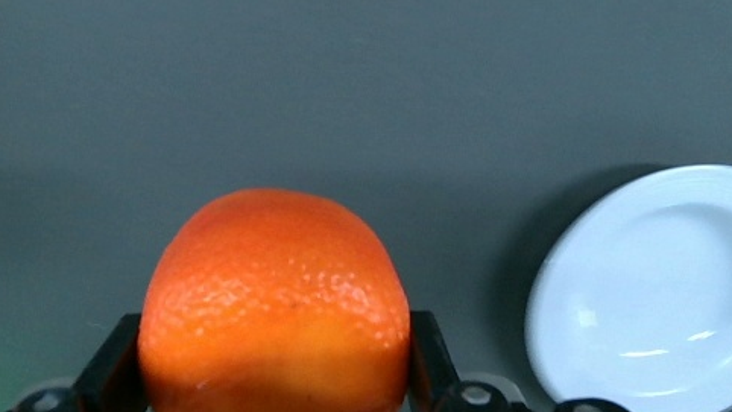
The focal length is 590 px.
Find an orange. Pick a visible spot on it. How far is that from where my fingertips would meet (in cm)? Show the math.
Where the fingertips would meet: at (280, 363), depth ≈ 16.4 cm
Orange: at (274, 338), depth ≈ 13.0 cm
Ahead = object depth − fingertip depth = 13.0 − 16.4 = -3.4 cm
Right of the fingertips ≈ 0.1 cm
Down from the fingertips ≈ -1.9 cm
Total distance = √(ahead² + right² + down²) = √((-3.4)² + 0.1² + (-1.9)²) = 3.9 cm
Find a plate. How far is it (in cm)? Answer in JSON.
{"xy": [662, 312], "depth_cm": 45.4}
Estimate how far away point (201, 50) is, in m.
0.38
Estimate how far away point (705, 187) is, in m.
0.41
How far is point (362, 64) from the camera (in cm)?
39.3
